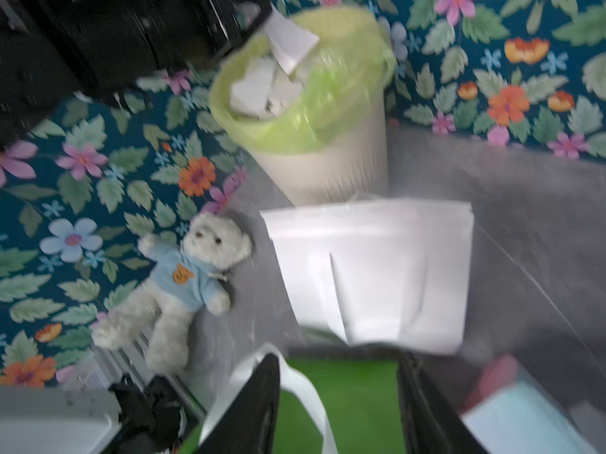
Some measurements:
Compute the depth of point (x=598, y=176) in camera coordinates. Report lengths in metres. 0.40 m.
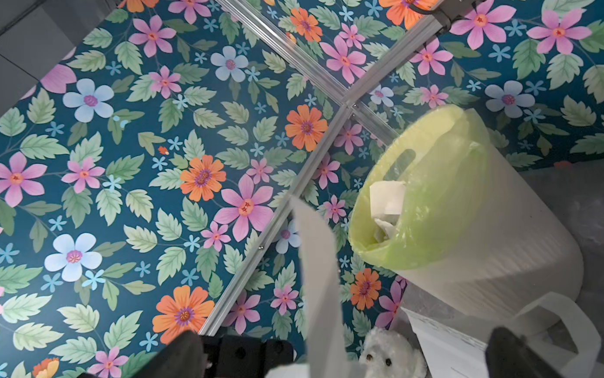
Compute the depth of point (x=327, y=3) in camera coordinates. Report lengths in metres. 0.59 m.
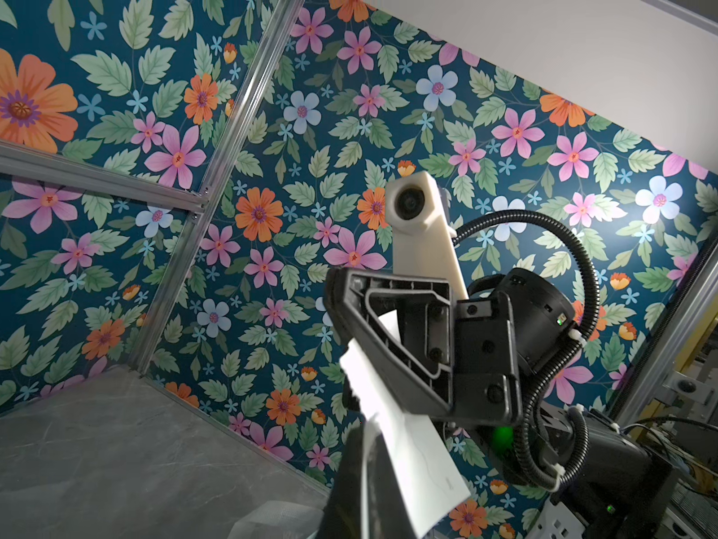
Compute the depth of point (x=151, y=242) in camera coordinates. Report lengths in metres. 0.66 m.
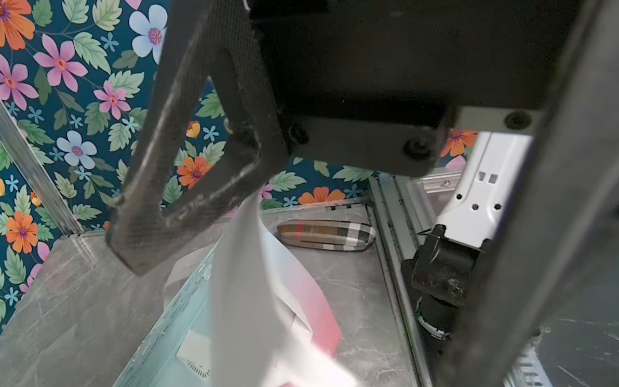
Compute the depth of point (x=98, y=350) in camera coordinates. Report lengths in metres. 0.51 m.
